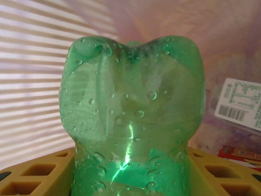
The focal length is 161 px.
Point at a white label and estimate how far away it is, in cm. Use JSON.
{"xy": [238, 104], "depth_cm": 20.1}
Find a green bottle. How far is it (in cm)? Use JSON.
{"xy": [132, 118], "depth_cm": 6.7}
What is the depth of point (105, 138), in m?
0.067
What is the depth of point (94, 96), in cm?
7.1
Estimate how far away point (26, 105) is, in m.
0.310
